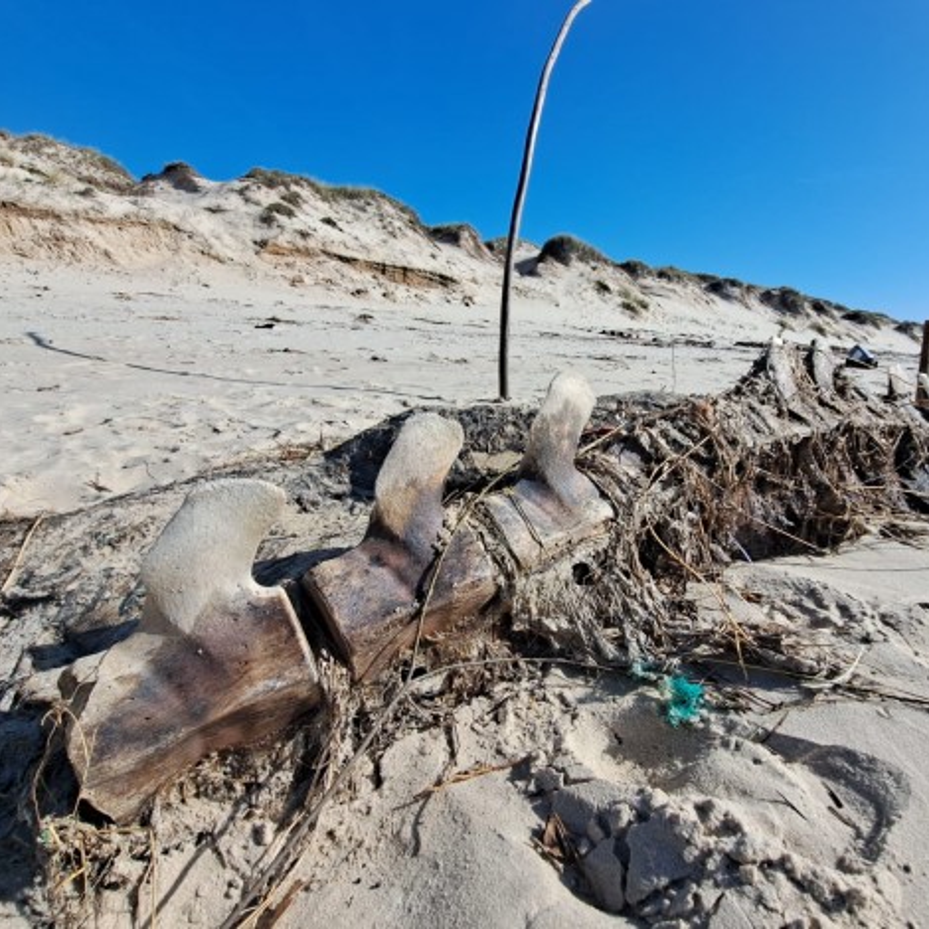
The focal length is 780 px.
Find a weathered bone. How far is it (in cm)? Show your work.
Position in the image: (194, 655)
Edge pixels: (115, 817), (277, 489)
Apparent size = √((277 − 115)² + (817 − 489)²) = 366 px
Actual size ≈ 38.0 cm
Distance from the camera = focal length × actual size / apparent size = 780 × 38.0 / 366 = 81.0 cm
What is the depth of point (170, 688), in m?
0.79
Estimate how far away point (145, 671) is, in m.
0.78
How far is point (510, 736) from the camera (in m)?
0.97
